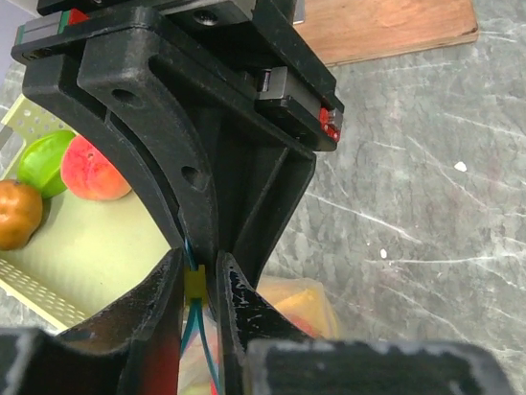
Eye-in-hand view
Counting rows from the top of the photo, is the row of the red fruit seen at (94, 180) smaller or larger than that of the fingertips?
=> The row number is smaller for the red fruit seen at (94, 180).
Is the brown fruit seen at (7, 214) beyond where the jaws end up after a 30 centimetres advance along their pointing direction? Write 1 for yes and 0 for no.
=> 0
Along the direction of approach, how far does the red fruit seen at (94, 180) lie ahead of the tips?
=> Only counting the approach direction, the red fruit seen at (94, 180) is forward of the fingertip plane by 21.2 centimetres.
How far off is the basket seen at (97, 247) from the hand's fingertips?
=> Measured from the fingertips, the basket seen at (97, 247) is 34.0 centimetres away.
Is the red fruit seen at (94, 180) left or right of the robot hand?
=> Relative to the gripper, the red fruit seen at (94, 180) is on the left.
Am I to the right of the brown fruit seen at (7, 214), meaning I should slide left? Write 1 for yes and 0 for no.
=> 1
